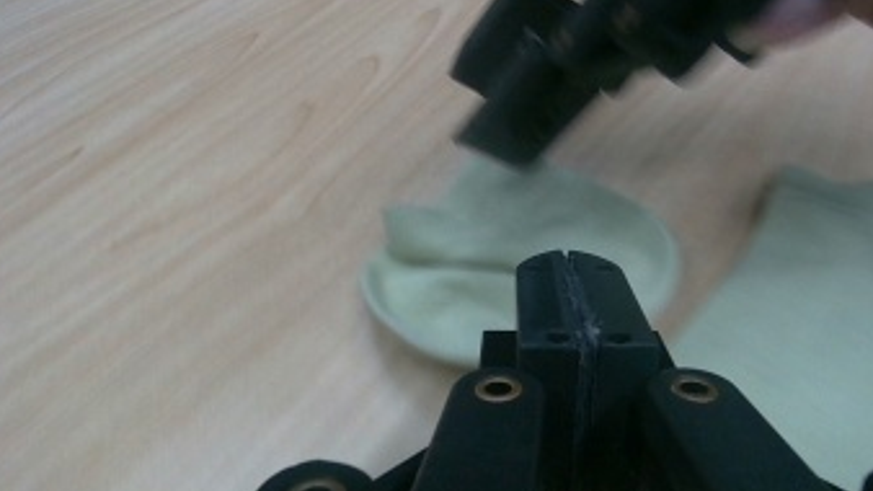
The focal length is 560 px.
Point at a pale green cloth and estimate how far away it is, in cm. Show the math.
Location: (510, 215)
Endpoints: (364, 296), (649, 212)
Size in the image = √((649 - 364)² + (296 - 212)²) = 297 px
Physical size ≈ 10.8 cm
Depth = focal length × physical size / size in the image = 560 × 10.8 / 297 = 20.4 cm
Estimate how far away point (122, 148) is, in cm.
23.6
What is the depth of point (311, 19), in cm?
29.0
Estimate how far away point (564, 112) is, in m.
0.158
